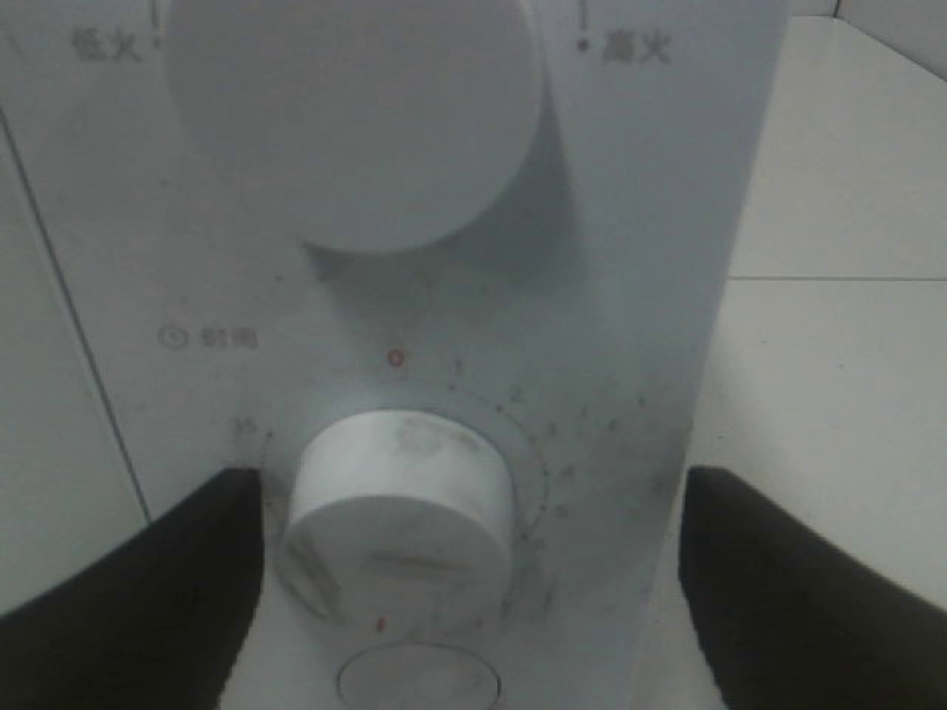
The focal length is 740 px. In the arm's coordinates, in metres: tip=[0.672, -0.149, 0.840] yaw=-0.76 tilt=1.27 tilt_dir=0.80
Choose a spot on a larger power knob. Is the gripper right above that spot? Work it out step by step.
Larger power knob: pixel (357, 120)
Spot straight below the gripper: (474, 517)
Error right in the picture ≈ -0.014 m
Error up in the picture ≈ -0.001 m
Picture right, in the arm's axes = (cos(yaw), sin(yaw)) = (cos(-0.76), sin(-0.76)) = (0.725, -0.689)
Picture up, in the arm's axes = (-sin(yaw), cos(yaw)) = (0.689, 0.725)
Move = error right · picture right + error up · picture up = -0.014 · (0.725, -0.689) + (-0.001) · (0.689, 0.725) = (-0.011, 0.009) m
New position = tip + move = (0.672, -0.149) + (-0.011, 0.009) = (0.661, -0.140) m
Length of the move = √((-0.011)² + 0.009²) = 0.014 m
Lined up (within 0.02 m)? 0.014 < 0.02, so yes
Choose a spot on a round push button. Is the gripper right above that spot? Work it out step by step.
Round push button: pixel (422, 685)
Spot straight below the gripper: (474, 517)
Error right in the picture ≈ -0.009 m
Error up in the picture ≈ 0.005 m, ignoring height (the point only appears below the landing spot because of the viewpoint)
Picture right, in the arm's axes = (cos(yaw), sin(yaw)) = (cos(-0.76), sin(-0.76)) = (0.725, -0.689)
Picture up, in the arm's axes = (-sin(yaw), cos(yaw)) = (0.689, 0.725)
Move = error right · picture right + error up · picture up = -0.009 · (0.725, -0.689) + 0.005 · (0.689, 0.725) = (-0.003, 0.010) m
New position = tip + move = (0.672, -0.149) + (-0.003, 0.010) = (0.669, -0.139) m
Length of the move = √((-0.003)² + 0.010²) = 0.010 m
Lined up (within 0.02 m)? 0.010 < 0.02, so yes
